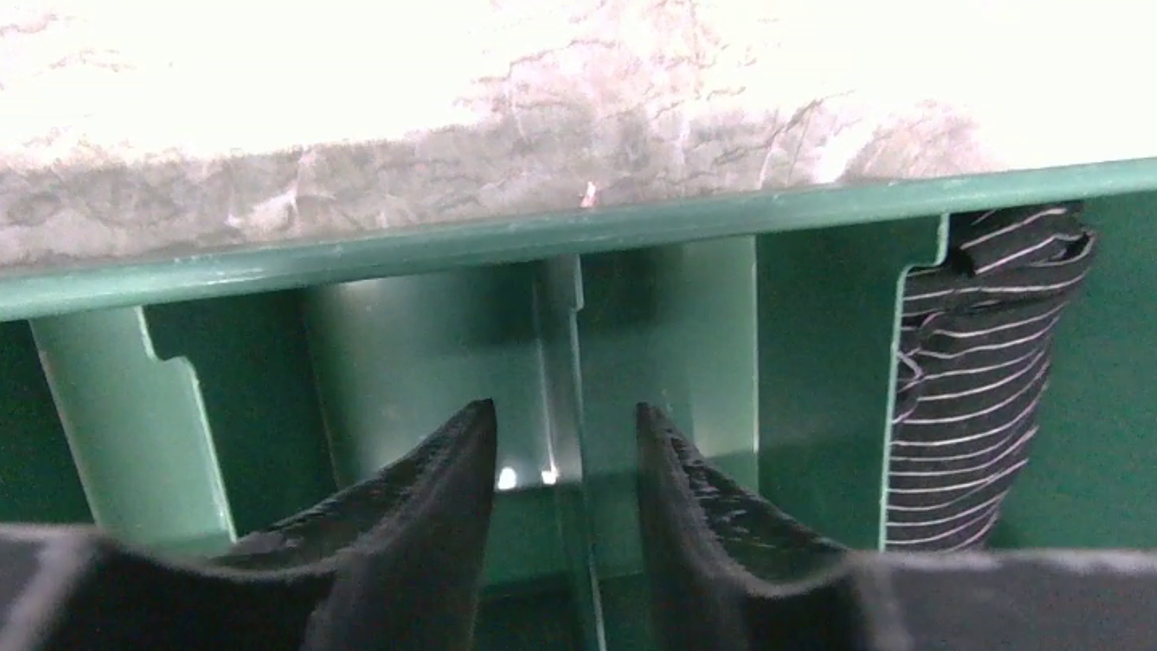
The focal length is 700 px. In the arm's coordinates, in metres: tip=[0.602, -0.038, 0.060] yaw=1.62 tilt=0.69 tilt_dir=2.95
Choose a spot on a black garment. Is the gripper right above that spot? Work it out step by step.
Black garment: at (985, 302)
Going straight down, the gripper lands at: (546, 374)
Offset right in the picture ≈ 0.074 m
Offset up in the picture ≈ 0.028 m
Picture right, in the arm's axes = (cos(yaw), sin(yaw)) = (cos(1.62), sin(1.62)) = (-0.049, 0.999)
Picture up, in the arm's axes = (-sin(yaw), cos(yaw)) = (-0.999, -0.049)
Move = offset right * picture right + offset up * picture up = 0.074 * (-0.049, 0.999) + 0.028 * (-0.999, -0.049) = (-0.032, 0.073) m
Goal = tip + move = (0.602, -0.038) + (-0.032, 0.073) = (0.570, 0.035) m
Length of the move = sqrt((-0.032)^2 + 0.073^2) = 0.080 m
Lined up (within 0.02 m)? 0.080 >= 0.02, so no
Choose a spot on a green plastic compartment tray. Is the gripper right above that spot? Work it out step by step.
Green plastic compartment tray: at (158, 399)
Going straight down, the gripper lands at: (546, 374)
Offset right in the picture ≈ -0.095 m
Offset up in the picture ≈ -0.004 m
Picture right, in the arm's axes = (cos(yaw), sin(yaw)) = (cos(1.62), sin(1.62)) = (-0.049, 0.999)
Picture up, in the arm's axes = (-sin(yaw), cos(yaw)) = (-0.999, -0.049)
Move = offset right * picture right + offset up * picture up = -0.095 * (-0.049, 0.999) + (-0.004) * (-0.999, -0.049) = (0.009, -0.095) m
Goal = tip + move = (0.602, -0.038) + (0.009, -0.095) = (0.611, -0.133) m
Length of the move = sqrt(0.009^2 + (-0.095)^2) = 0.095 m
Lined up (within 0.02 m)? 0.095 >= 0.02, so no
